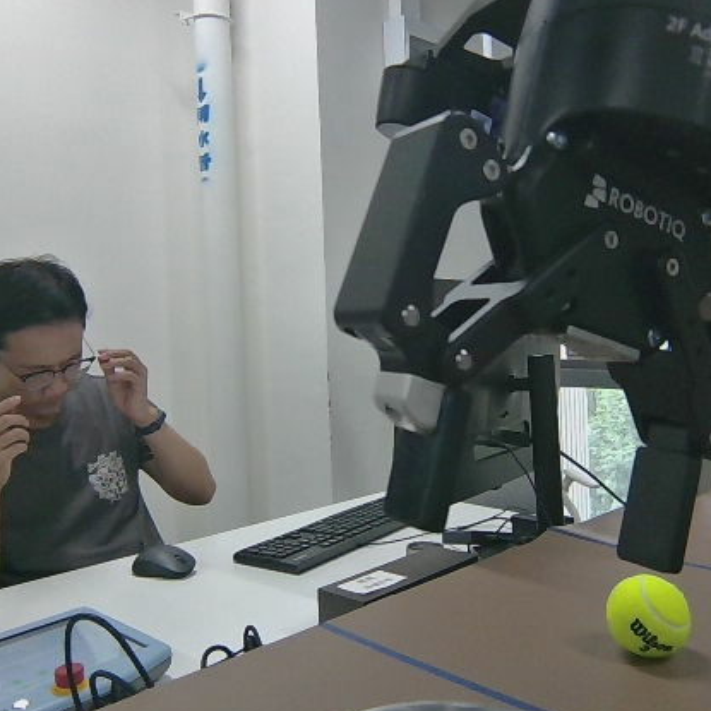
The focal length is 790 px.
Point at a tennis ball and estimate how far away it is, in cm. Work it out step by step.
Position in the image: (646, 607)
Edge pixels: (607, 615), (689, 615)
Size in the image = 689 - 607 = 82 px
Real size: about 6.6 cm
Depth = focal length * real size / size in the image = 790 * 6.6 / 82 = 63.6 cm
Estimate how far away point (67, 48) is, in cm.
258.9
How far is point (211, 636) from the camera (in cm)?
100.1
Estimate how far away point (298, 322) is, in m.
2.551
